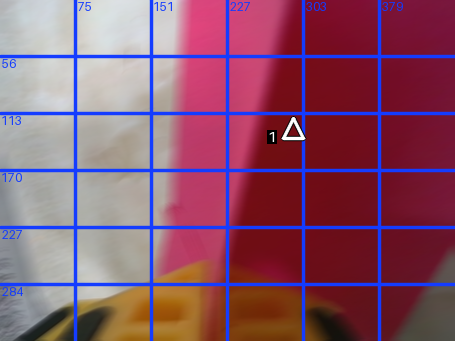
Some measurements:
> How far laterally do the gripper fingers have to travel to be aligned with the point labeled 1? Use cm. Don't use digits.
Two centimetres right.
